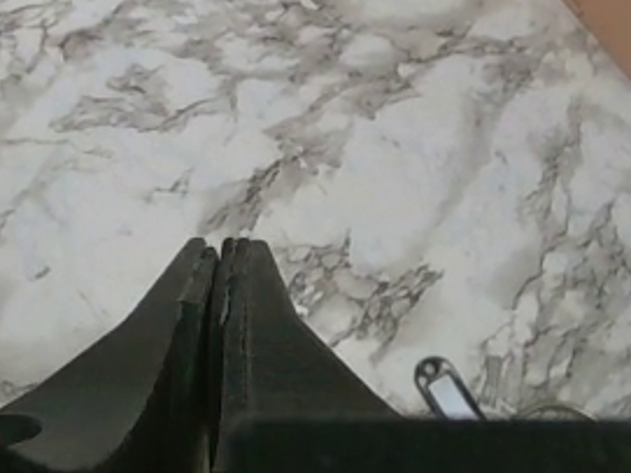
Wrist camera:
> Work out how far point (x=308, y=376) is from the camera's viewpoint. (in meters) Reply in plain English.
Seen from the camera, point (x=308, y=376) lies at a depth of 0.091 meters.
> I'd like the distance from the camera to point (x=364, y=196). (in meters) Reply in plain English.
Along the camera's viewing axis, point (x=364, y=196) is 0.507 meters out.
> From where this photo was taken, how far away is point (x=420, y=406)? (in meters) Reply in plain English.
Seen from the camera, point (x=420, y=406) lies at a depth of 0.456 meters.
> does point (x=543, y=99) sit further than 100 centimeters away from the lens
no
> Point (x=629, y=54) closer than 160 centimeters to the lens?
yes
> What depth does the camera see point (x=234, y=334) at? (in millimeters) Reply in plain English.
The distance from the camera to point (x=234, y=334) is 102 millimeters.
